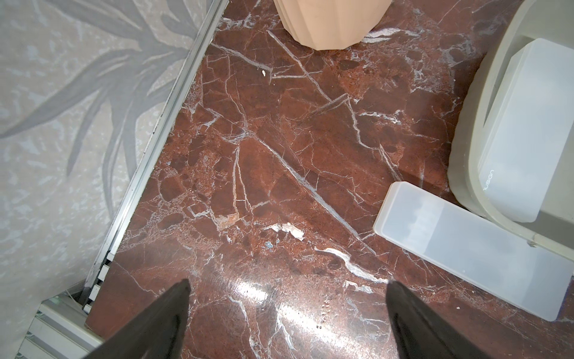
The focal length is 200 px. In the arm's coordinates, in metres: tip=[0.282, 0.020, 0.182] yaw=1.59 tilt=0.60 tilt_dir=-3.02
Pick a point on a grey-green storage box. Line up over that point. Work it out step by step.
Grey-green storage box: at (465, 140)
Spot straight below the gripper: (294, 237)
Offset right in the picture ≈ 0.185 m
Offset up in the picture ≈ 0.102 m
Picture right, in the arm's axes = (cos(yaw), sin(yaw)) = (cos(1.59), sin(1.59)) = (-0.019, 1.000)
Picture up, in the arm's axes = (-sin(yaw), cos(yaw)) = (-1.000, -0.019)
Move = offset right · picture right + offset up · picture up = 0.185 · (-0.019, 1.000) + 0.102 · (-1.000, -0.019) = (-0.106, 0.183) m
New position = tip + move = (0.282, 0.020) + (-0.106, 0.183) = (0.176, 0.203) m
Length of the move = √((-0.106)² + 0.183²) = 0.211 m
Lined up before the move (within 0.02 m)? 0.211 ≥ 0.02, so no
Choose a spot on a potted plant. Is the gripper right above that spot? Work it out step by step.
Potted plant: at (329, 21)
Spot straight below the gripper: (294, 237)
Offset right in the picture ≈ 0.041 m
Offset up in the picture ≈ 0.229 m
Picture right, in the arm's axes = (cos(yaw), sin(yaw)) = (cos(1.59), sin(1.59)) = (-0.019, 1.000)
Picture up, in the arm's axes = (-sin(yaw), cos(yaw)) = (-1.000, -0.019)
Move = offset right · picture right + offset up · picture up = 0.041 · (-0.019, 1.000) + 0.229 · (-1.000, -0.019) = (-0.230, 0.037) m
New position = tip + move = (0.282, 0.020) + (-0.230, 0.037) = (0.052, 0.057) m
Length of the move = √((-0.230)² + 0.037²) = 0.233 m
Lined up (within 0.02 m)? 0.233 ≥ 0.02, so no
